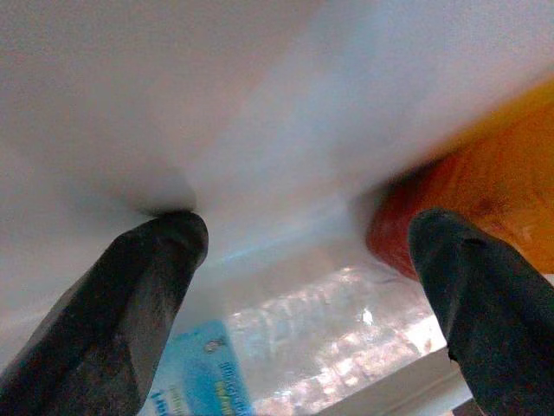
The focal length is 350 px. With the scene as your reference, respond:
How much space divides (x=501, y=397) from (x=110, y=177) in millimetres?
88

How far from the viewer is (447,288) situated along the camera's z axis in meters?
0.078

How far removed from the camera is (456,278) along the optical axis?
7.6 cm

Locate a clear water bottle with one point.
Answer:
(320,347)

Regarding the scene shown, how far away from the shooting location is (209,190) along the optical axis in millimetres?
86

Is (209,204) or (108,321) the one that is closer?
(108,321)

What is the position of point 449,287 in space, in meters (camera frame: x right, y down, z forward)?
(0.038, 0.018, 0.077)

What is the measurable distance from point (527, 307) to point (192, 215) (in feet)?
0.223

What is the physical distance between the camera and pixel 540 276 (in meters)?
0.069

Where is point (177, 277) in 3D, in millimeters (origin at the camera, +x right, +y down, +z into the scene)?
(-23, 16, 80)

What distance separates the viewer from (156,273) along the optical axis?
0.231ft

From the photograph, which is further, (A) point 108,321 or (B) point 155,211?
(B) point 155,211

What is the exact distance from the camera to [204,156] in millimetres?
77

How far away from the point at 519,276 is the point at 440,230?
2.2 centimetres

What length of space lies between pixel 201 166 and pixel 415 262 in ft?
0.204

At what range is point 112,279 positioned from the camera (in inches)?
2.51

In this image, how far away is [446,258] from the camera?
0.081 m
